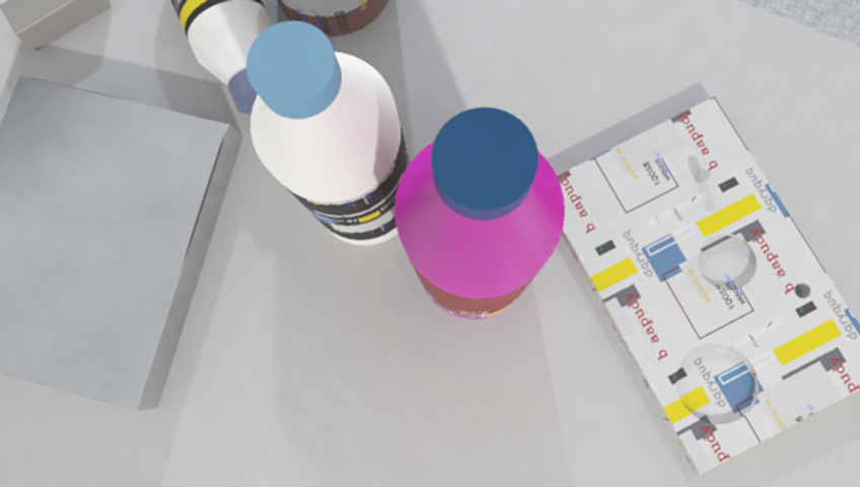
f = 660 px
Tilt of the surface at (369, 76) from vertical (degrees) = 26
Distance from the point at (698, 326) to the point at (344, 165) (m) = 0.22
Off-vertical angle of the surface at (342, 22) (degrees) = 0
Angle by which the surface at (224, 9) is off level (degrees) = 11
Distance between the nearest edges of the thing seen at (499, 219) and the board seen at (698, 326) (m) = 0.02
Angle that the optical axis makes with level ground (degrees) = 79
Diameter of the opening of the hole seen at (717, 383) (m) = 0.04
